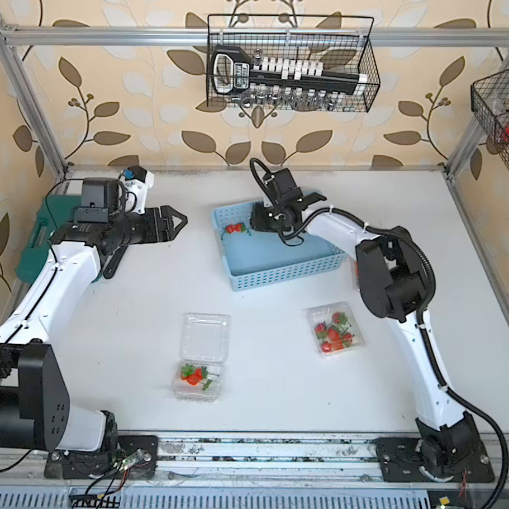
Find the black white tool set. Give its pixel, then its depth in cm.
(234, 74), 86.2 cm
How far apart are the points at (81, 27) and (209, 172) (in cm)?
50.6
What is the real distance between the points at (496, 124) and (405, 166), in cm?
46.1
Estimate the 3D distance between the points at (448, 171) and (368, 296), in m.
0.78
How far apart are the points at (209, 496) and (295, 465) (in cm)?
16.2
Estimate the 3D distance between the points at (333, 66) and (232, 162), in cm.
42.7
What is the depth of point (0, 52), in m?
0.96
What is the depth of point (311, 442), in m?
0.79
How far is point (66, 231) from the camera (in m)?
0.61
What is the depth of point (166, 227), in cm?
76.0
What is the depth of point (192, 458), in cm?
76.5
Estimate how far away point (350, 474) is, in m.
0.74
